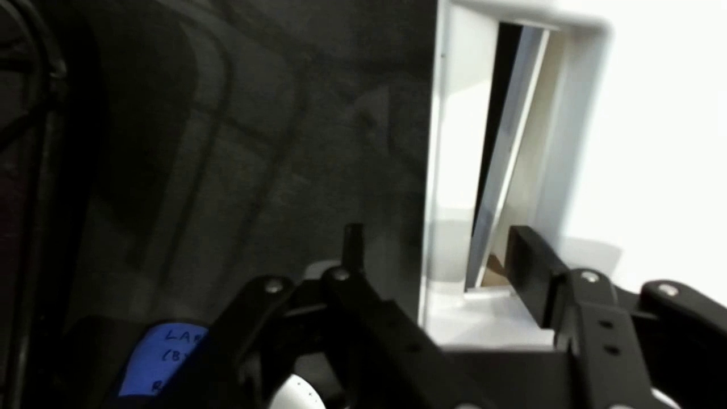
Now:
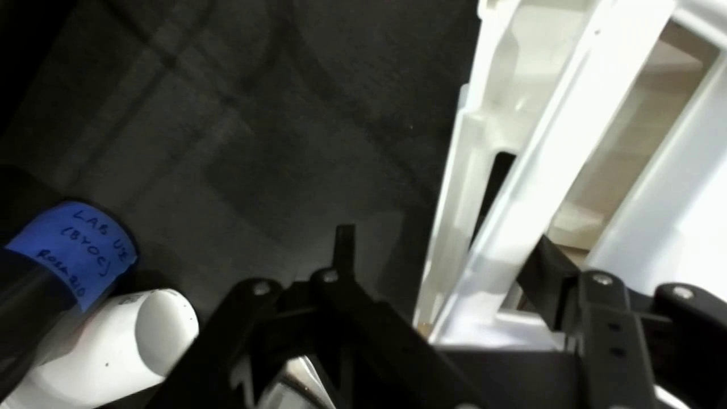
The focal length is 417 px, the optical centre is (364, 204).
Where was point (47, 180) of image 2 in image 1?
[126, 316]
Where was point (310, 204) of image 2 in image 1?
[388, 227]
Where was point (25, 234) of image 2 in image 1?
[131, 375]
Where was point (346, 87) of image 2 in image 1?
[384, 97]
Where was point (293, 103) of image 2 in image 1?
[338, 135]
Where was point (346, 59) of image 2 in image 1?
[375, 70]
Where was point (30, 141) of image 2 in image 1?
[98, 285]
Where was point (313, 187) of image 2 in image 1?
[385, 209]
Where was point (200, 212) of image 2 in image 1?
hidden
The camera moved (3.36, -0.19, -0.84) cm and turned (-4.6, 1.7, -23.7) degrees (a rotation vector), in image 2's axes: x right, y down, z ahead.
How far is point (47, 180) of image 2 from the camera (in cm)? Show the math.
Match in image 1: (126, 316)
Lens distortion: small
Corrected for the turn = (126, 316) rotated by (4.6, -1.7, 23.7) degrees = (93, 176)
Disparity in x = 93 - 47 = 46 px
Pixels from centre = 93 - 364 = -271 px
Depth = (focal length * move right - pixels from centre * move ahead) / disparity = (417 * 3.36 - (-271) * (-0.84)) / 46 = (1401.12 - 227.64) / 46 = 1173.48 / 46 = 25.5 cm
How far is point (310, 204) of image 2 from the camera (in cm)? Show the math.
Match in image 1: (388, 227)
Lens distortion: small
Corrected for the turn = (388, 227) rotated by (4.6, -1.7, 23.7) degrees = (371, 200)
Disparity in x = 371 - 310 = 61 px
Pixels from centre = 371 - 364 = 7 px
Depth = (focal length * move right - pixels from centre * move ahead) / disparity = (417 * 3.36 - 7 * (-0.84)) / 61 = (1401.12 - (-5.88)) / 61 = 1407 / 61 = 23.1 cm
